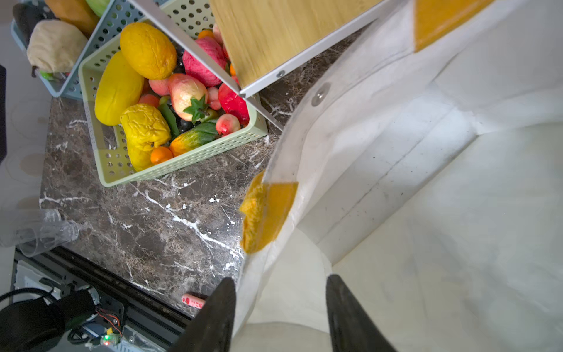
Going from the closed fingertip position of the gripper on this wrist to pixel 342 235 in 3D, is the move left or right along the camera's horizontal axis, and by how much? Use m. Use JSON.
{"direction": "right", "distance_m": 0.095}

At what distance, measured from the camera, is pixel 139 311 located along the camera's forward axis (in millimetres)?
414

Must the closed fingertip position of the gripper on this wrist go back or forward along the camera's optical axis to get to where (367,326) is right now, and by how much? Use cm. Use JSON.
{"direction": "back", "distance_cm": 3.2}

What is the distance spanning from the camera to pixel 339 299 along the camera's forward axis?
7.6 cm

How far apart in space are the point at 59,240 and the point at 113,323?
21.2cm

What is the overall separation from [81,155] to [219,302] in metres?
0.598

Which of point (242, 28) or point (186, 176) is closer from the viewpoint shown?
point (242, 28)

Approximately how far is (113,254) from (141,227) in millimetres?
104

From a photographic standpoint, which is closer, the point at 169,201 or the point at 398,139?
the point at 398,139

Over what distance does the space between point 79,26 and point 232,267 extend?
0.482 m

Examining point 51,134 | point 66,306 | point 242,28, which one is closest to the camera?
point 242,28

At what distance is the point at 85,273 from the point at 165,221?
26.3cm

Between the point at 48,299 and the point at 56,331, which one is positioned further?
the point at 48,299

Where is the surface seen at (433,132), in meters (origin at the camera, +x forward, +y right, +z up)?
(0.266, 0.206, 0.053)

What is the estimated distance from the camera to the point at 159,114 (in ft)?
1.088

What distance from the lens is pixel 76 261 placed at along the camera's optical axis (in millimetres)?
469

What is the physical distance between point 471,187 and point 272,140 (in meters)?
0.264

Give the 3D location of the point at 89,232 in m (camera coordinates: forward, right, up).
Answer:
(0.457, -0.445, -0.128)

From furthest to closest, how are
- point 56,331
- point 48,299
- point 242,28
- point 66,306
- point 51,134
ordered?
point 51,134, point 48,299, point 66,306, point 56,331, point 242,28

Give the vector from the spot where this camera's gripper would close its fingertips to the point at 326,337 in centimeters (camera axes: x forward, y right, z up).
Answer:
(8.5, 4.2, -8.9)

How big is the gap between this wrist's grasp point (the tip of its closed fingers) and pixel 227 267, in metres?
0.302

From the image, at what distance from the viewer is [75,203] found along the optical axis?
0.469 m

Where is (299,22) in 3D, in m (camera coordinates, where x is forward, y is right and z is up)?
(0.153, 0.014, 0.110)

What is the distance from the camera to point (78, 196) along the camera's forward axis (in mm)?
466

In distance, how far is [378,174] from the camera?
286mm

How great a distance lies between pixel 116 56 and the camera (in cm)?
31.5

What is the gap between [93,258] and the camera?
17.87 inches
